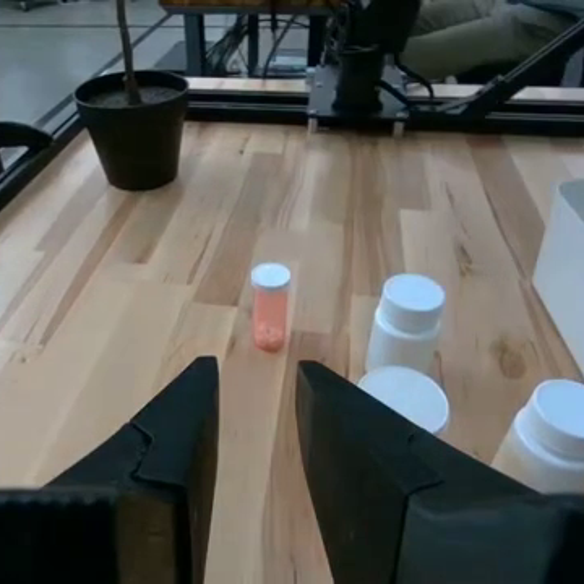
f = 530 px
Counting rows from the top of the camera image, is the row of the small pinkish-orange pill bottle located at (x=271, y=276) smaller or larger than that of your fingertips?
Smaller
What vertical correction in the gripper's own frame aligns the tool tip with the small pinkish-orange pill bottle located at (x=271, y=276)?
Down by 5.1 cm
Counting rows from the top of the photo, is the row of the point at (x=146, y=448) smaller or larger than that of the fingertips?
Larger
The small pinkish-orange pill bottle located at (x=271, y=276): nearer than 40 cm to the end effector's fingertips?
Yes
